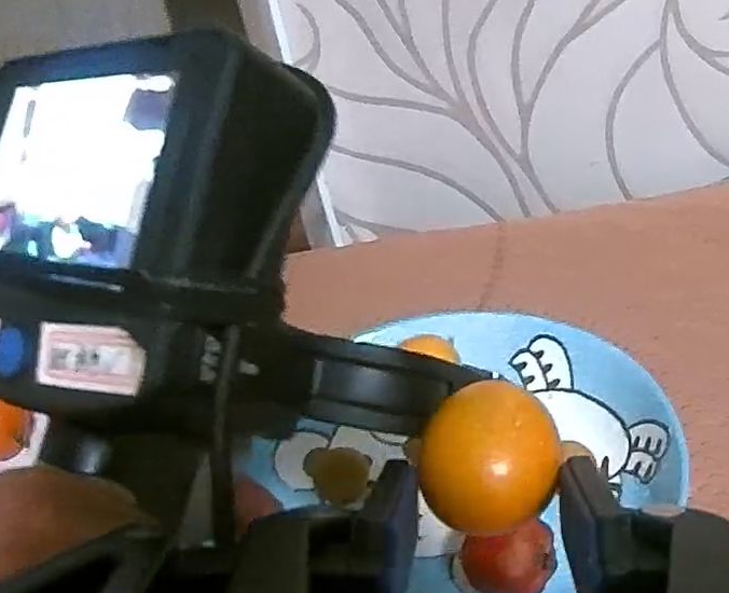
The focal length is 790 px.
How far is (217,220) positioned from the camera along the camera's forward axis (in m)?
0.149

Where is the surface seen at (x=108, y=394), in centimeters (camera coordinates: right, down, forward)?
(-4.9, 1.8, 14.5)

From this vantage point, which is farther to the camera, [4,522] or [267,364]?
[267,364]

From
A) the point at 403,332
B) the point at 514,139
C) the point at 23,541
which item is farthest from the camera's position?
the point at 514,139

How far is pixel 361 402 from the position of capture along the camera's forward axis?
7.32 inches

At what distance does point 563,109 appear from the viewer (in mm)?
583

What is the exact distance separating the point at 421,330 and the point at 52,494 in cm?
27.0

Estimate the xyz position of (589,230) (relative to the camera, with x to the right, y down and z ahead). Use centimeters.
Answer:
(14.2, -4.2, 49.3)

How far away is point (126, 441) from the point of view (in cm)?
17.7

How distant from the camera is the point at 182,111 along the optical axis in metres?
0.150

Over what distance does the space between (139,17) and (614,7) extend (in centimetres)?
33.8

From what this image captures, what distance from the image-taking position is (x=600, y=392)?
349 millimetres

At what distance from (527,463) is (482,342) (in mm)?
260

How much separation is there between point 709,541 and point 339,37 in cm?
54.0

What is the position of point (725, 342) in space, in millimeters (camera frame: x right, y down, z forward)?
(183, 24, 380)

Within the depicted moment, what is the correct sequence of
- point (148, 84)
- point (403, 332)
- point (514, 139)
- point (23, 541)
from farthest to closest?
1. point (514, 139)
2. point (403, 332)
3. point (148, 84)
4. point (23, 541)

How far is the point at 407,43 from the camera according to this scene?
22.46 inches

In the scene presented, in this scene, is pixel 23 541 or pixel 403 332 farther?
pixel 403 332

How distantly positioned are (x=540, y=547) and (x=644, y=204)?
1.005ft

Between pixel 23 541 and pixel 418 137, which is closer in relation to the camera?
pixel 23 541

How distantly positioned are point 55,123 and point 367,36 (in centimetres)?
43.5

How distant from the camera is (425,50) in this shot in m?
0.571

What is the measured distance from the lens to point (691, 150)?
58.4 cm
